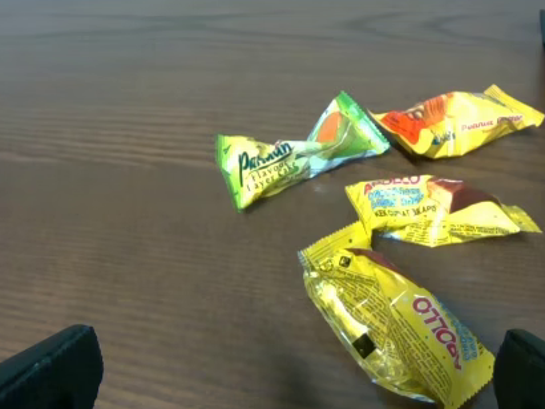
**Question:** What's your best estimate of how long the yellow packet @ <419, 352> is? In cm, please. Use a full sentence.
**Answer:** From one end to the other, the yellow packet @ <419, 352> is roughly 10.4cm.

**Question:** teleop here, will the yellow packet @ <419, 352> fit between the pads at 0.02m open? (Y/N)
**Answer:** N.

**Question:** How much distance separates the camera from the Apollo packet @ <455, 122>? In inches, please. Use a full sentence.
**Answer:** The depth of the Apollo packet @ <455, 122> is 12.3in.

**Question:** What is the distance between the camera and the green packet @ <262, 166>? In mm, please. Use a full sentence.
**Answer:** Looking through the camera, the green packet @ <262, 166> is about 293mm away.

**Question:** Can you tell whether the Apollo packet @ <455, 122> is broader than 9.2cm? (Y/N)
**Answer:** N.

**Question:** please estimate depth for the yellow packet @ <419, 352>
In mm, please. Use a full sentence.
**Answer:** Seen from the camera, the yellow packet @ <419, 352> lies at a depth of 200mm.

